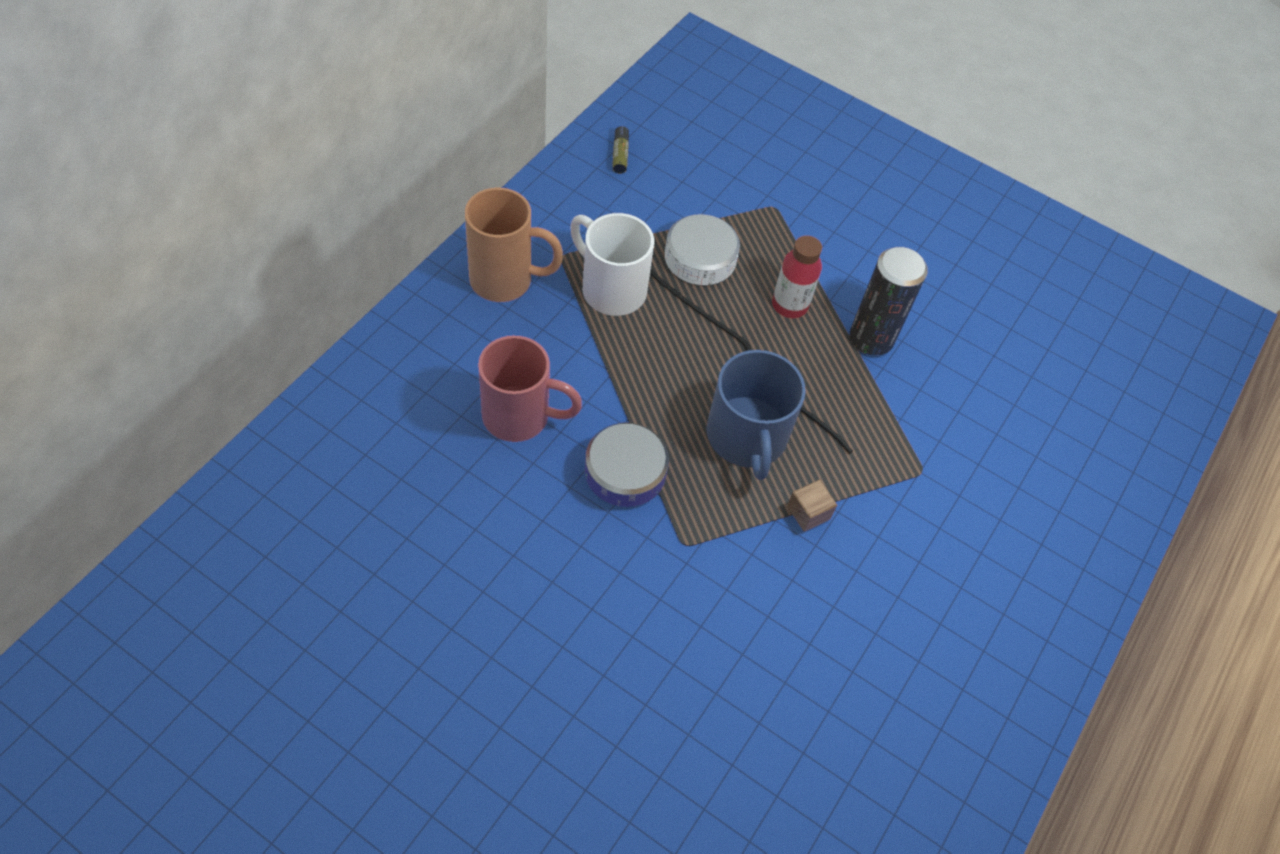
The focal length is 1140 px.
- Of the block near (811, 505) and point (1195, 251), which sits deeper in the scene?
- Point (1195, 251).
- Compare the depth of point (477, 291) and point (775, 744). Which is farther?
- Point (477, 291).
- Can you tell how far the can near (887, 300) is from the camera (m)?
- Roughly 1.2 m.
- need distance point (468, 248) to the block near (811, 505)
Use m.
- Roughly 0.5 m.
